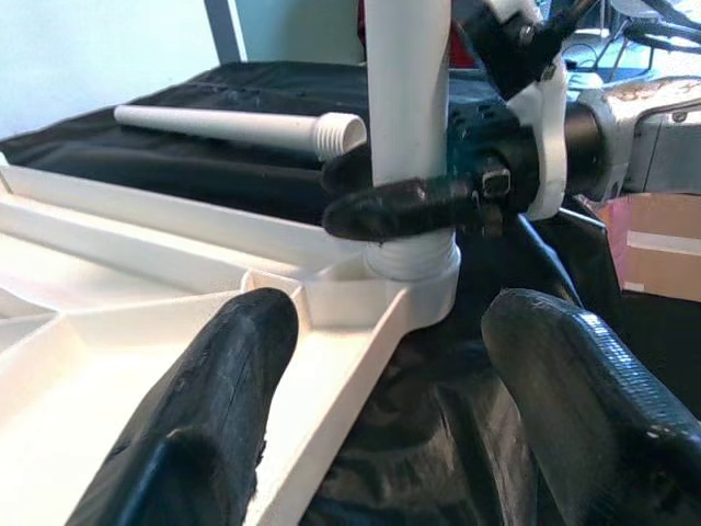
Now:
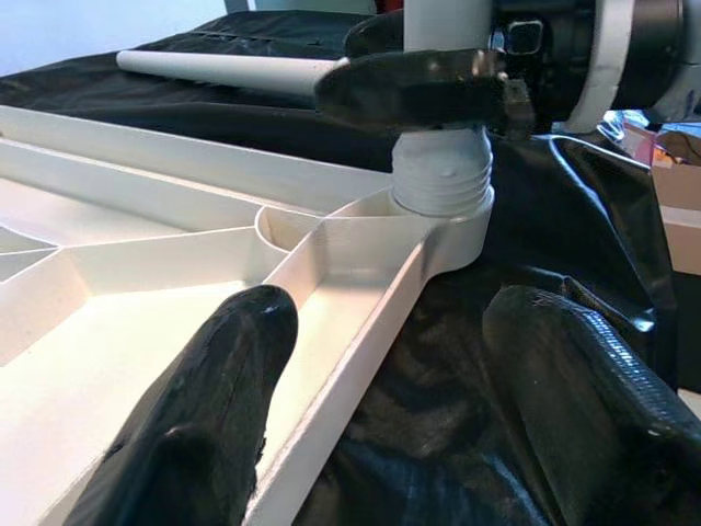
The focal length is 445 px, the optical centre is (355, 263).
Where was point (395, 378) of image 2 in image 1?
[368, 431]
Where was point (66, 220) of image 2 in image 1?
[66, 279]
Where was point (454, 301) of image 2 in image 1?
[423, 358]
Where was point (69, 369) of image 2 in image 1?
[69, 429]
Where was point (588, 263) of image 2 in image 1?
hidden
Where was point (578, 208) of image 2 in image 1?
[538, 265]
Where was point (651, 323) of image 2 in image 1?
hidden
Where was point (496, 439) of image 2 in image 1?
[457, 490]
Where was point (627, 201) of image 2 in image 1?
[583, 256]
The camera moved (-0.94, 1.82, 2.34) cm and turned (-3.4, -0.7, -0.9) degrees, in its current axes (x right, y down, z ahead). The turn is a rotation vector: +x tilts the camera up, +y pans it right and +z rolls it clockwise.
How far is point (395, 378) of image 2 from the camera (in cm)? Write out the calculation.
Same point in image 1: (368, 431)
Lens distortion: small
Without the rotation = (368, 431) rotated by (3.4, 0.7, 0.9) degrees = (371, 402)
Disparity in x = 371 − 395 = -24 px
Pixels from centre = 371 − 355 = 16 px
Depth = (focal length × move right − pixels from centre × move ahead) ÷ disparity = (445 × (-0.94) − 16 × 2.34) ÷ (-24) = (-418.3 − 37.44) ÷ (-24) = -455.74 ÷ (-24) = 19.0 cm
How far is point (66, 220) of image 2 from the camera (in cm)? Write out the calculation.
Same point in image 1: (66, 279)
Lens distortion: small
Without the rotation = (66, 279) rotated by (3.4, 0.7, 0.9) degrees = (74, 248)
Disparity in y = 248 − 220 = 28 px
Pixels from centre = 248 − 263 = -15 px
Depth = (focal length × move down − pixels from centre × move ahead) ÷ disparity = (445 × 1.82 − (-15) × 2.34) ÷ 28 = (809.9 − (-35.1)) ÷ 28 = 845 ÷ 28 = 30.2 cm
